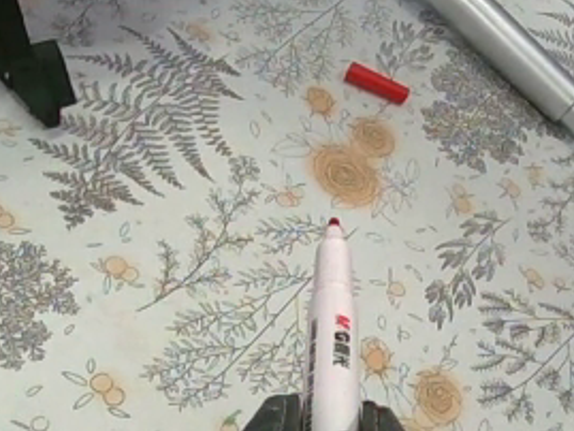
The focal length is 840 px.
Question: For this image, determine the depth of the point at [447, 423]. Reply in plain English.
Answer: From the viewpoint of this photo, the point at [447, 423] is 40.7 centimetres away.

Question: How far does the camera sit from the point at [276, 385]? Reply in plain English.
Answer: As far as I can tell, the point at [276, 385] is 38.6 centimetres from the camera.

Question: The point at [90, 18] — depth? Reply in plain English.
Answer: Looking through the camera, the point at [90, 18] is about 48.4 centimetres away.

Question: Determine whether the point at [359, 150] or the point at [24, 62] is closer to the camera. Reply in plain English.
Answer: In the depth comparison of the point at [359, 150] and the point at [24, 62], the closer one is the point at [24, 62].

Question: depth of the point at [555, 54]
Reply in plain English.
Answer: The point at [555, 54] sits 65.5 centimetres from the camera.

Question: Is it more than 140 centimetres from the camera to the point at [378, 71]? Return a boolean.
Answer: False

